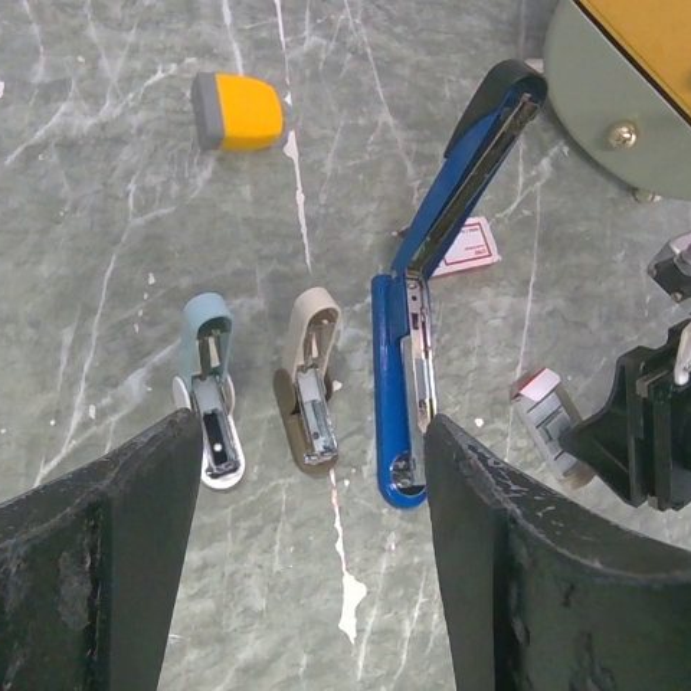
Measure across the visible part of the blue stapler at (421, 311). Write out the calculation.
Actual size ≈ 23.8 cm
Opposite edges: (377, 461), (496, 65)
Size in pixels = √((496 - 377)² + (461 - 65)²) = 413 px
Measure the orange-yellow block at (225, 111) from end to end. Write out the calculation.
Actual size ≈ 5.4 cm
Opposite edges: (195, 111), (281, 111)
Size in pixels = 281 - 195 = 86 px
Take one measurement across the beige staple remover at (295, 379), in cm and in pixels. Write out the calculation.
Actual size ≈ 3.3 cm
Opposite edges: (274, 379), (330, 381)
Size in pixels = √((330 - 274)² + (381 - 379)²) = 56 px
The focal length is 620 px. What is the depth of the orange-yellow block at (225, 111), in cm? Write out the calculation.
Distance = focal length × actual size / size in pixels = 620 × 5.4 / 86 = 38.9 cm
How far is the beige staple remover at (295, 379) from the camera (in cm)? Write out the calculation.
Distance = focal length × actual size / size in pixels = 620 × 3.3 / 56 = 36.5 cm
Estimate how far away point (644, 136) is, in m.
0.485
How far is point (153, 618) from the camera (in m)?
0.110
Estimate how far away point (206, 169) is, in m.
0.389
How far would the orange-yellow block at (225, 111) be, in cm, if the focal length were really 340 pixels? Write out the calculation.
Distance = focal length × actual size / size in pixels = 340 × 5.4 / 86 = 21.3 cm
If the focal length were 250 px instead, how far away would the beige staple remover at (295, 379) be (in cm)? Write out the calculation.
Distance = focal length × actual size / size in pixels = 250 × 3.3 / 56 = 14.7 cm
